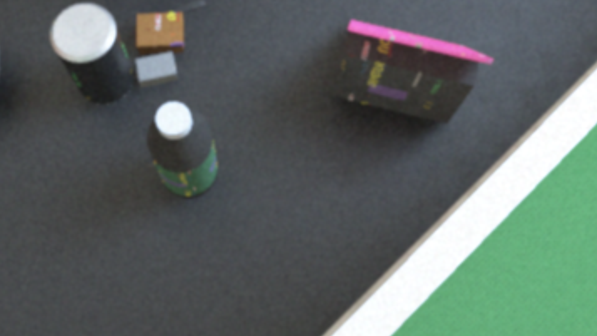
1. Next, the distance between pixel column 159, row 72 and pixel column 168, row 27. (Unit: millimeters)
56
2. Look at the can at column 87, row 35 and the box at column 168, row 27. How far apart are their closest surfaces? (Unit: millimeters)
15
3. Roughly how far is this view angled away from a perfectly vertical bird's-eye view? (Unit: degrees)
17
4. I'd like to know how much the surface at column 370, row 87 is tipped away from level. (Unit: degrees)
90
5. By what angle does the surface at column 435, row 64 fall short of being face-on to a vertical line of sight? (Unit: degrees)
0
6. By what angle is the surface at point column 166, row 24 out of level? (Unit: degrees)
0
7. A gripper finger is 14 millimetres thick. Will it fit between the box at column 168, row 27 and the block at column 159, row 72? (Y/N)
N.
